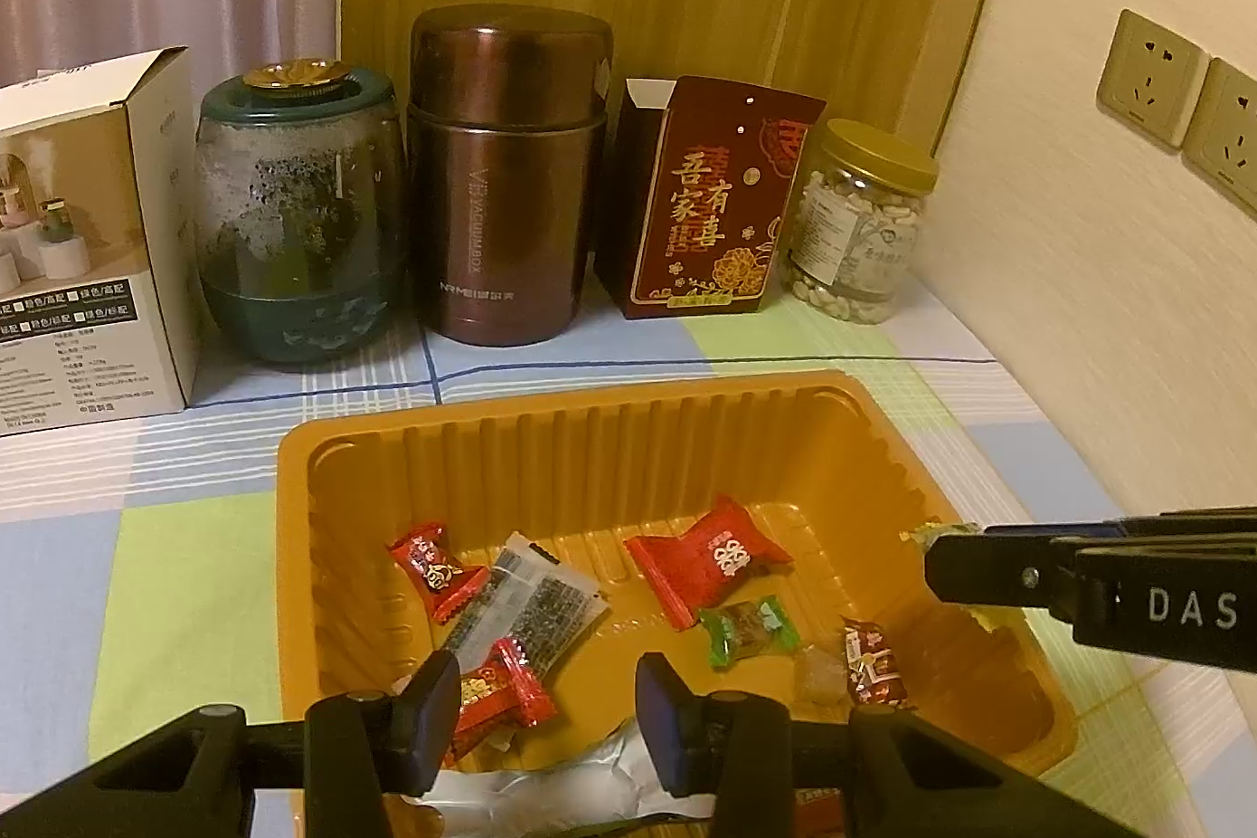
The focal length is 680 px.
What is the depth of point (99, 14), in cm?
73.5
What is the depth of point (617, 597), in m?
0.291
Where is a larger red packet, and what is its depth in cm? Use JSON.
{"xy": [705, 559], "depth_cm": 28.1}
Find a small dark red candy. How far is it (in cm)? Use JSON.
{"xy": [873, 674], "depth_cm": 25.4}
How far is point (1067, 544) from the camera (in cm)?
12.0
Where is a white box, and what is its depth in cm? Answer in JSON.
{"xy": [59, 247], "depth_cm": 24.1}
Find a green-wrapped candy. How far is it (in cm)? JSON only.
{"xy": [746, 632], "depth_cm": 26.8}
